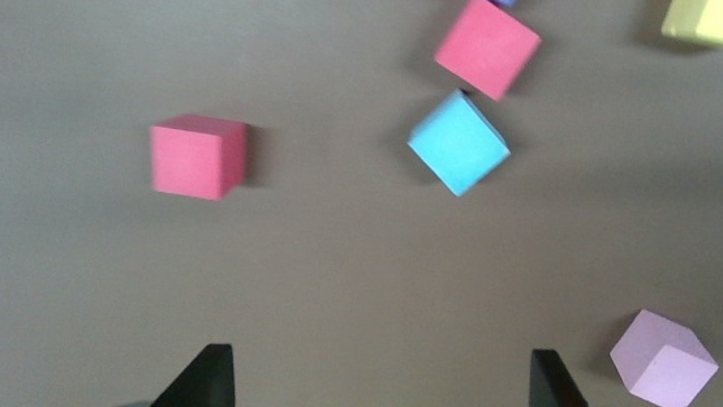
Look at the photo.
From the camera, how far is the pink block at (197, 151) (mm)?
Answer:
It's roughly 433 millimetres from the lens.
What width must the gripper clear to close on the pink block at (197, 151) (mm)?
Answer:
78 millimetres wide.
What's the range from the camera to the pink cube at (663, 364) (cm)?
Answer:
It's 47.3 centimetres away.
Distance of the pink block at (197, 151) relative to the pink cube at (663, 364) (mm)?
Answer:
They're about 468 millimetres apart.
